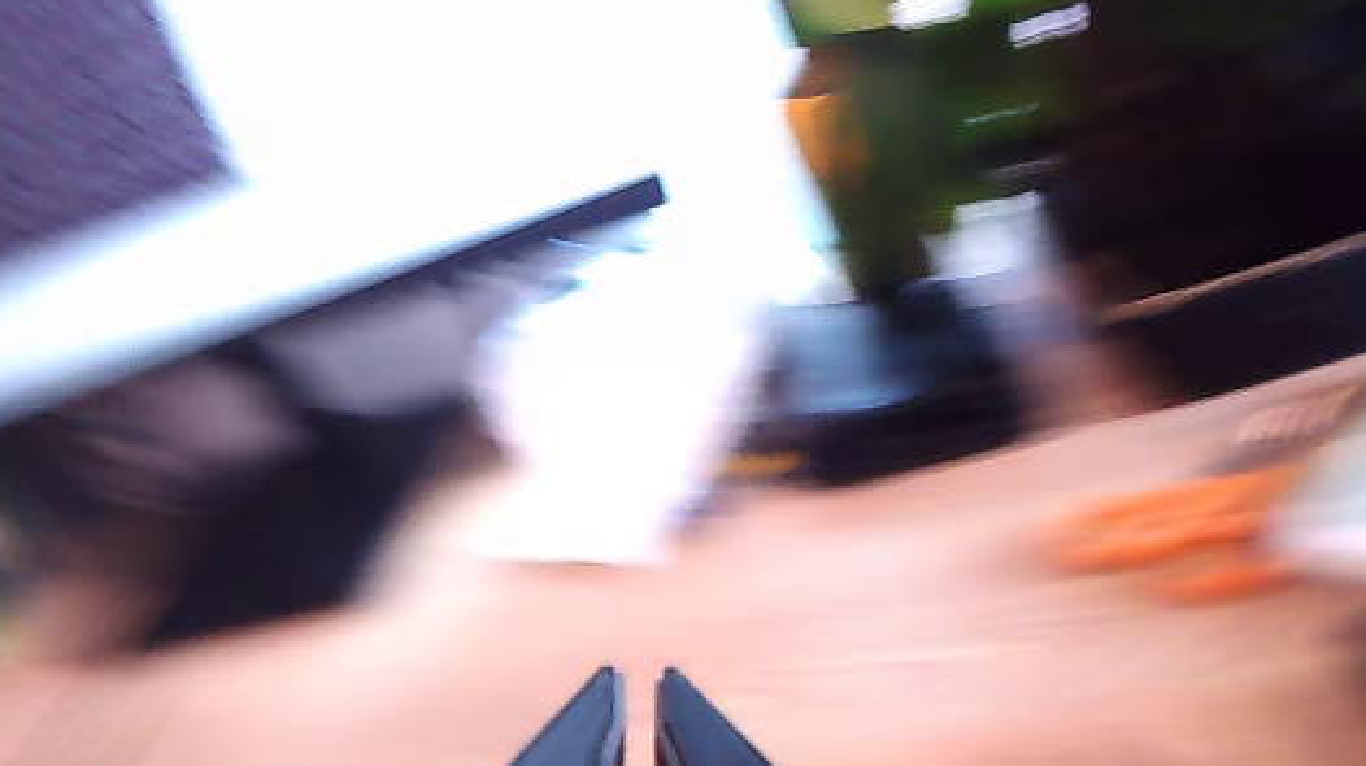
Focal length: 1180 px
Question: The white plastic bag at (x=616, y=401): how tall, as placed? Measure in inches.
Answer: 2.5

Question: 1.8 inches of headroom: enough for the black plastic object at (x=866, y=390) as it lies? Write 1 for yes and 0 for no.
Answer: 1

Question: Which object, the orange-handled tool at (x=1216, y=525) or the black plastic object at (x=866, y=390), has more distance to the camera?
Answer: black plastic object

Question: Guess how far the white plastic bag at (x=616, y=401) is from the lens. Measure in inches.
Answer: 18.3

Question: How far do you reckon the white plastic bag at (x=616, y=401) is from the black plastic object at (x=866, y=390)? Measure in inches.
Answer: 3.8

